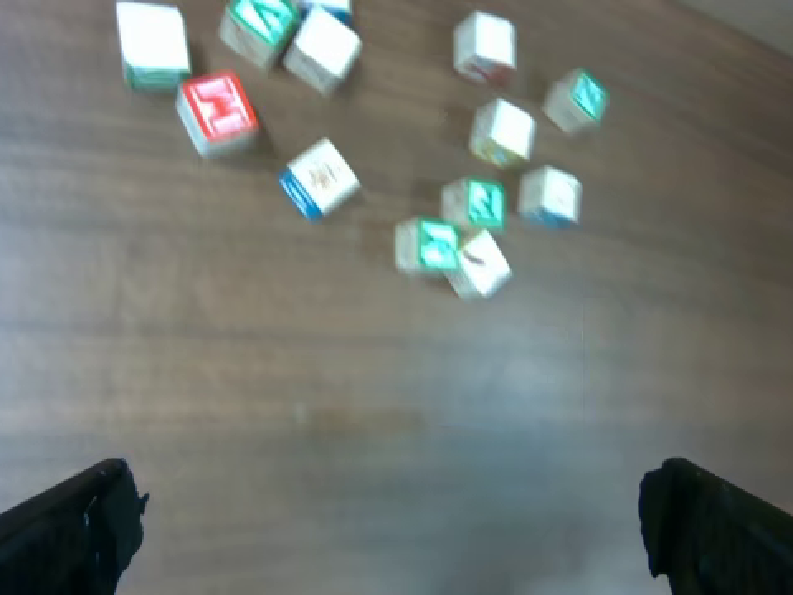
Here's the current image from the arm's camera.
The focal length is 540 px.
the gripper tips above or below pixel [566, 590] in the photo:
above
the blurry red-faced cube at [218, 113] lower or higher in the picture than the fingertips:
higher
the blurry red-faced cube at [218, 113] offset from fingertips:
left: 9 centimeters, up: 4 centimeters and forward: 22 centimeters
